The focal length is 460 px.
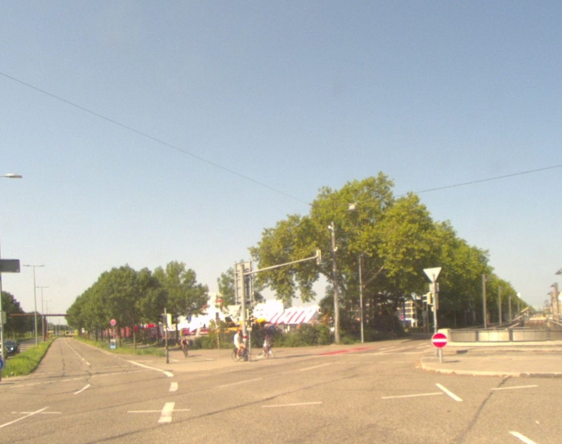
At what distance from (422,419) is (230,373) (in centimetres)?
1276

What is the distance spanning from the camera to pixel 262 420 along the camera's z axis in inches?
335

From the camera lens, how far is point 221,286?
42.4 meters

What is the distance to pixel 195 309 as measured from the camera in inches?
1933

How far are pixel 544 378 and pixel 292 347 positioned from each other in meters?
29.9

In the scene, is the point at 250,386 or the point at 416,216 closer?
the point at 250,386

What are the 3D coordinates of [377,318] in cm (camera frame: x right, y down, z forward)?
(1112, 1102, 5265)

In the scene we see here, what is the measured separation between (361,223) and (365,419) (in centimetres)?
4379

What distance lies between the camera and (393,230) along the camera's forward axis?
1753 inches

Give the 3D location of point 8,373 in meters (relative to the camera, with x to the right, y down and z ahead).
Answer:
(-13.56, 7.37, 21.55)

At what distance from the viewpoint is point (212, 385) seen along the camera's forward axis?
1516 cm

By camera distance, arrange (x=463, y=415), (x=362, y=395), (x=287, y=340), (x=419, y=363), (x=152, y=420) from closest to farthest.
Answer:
(x=463, y=415)
(x=152, y=420)
(x=362, y=395)
(x=419, y=363)
(x=287, y=340)

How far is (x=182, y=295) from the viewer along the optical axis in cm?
4842

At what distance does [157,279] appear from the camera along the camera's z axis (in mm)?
44683

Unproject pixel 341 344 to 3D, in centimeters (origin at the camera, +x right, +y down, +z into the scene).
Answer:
(569, 1142, 4230)

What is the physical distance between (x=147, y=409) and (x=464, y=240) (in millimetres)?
77435

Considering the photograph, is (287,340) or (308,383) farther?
(287,340)

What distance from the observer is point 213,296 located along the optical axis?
52226 mm

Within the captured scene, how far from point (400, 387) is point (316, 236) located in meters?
33.5

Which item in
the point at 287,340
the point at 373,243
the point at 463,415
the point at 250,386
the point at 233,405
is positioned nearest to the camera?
the point at 463,415

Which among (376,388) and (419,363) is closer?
(376,388)

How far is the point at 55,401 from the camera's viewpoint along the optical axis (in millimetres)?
12819

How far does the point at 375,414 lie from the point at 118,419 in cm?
546
